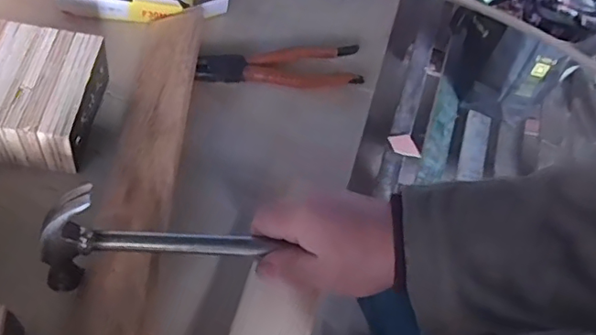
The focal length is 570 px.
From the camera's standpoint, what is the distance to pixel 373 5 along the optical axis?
66.9 cm

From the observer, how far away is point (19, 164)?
496 millimetres

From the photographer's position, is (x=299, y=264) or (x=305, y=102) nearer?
(x=299, y=264)

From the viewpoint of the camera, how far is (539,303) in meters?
0.39

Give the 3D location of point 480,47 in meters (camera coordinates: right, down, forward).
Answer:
(0.390, -0.261, 1.282)

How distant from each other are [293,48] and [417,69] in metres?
0.81

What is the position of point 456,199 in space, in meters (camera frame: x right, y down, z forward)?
(0.106, 0.022, 0.402)

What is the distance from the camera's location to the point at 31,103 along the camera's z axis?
1.534ft

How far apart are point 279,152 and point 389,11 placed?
0.24 m

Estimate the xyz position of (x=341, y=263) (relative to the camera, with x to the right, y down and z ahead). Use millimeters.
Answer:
(30, 68, 408)

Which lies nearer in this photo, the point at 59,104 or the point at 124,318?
the point at 124,318

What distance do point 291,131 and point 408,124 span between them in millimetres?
743

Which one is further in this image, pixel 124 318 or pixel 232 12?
pixel 232 12

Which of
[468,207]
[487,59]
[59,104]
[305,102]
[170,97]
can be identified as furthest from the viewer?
[487,59]

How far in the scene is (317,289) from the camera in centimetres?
42.7

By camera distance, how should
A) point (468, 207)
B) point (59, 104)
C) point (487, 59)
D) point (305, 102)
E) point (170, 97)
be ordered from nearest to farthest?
point (468, 207) → point (59, 104) → point (170, 97) → point (305, 102) → point (487, 59)

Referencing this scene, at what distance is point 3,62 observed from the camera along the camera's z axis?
1.582 ft

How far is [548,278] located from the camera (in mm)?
382

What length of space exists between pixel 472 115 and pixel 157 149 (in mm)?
981

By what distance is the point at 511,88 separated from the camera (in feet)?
4.11

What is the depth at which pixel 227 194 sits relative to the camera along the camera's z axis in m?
0.52

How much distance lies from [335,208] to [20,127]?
0.27 meters

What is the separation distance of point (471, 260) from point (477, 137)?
37.33 inches
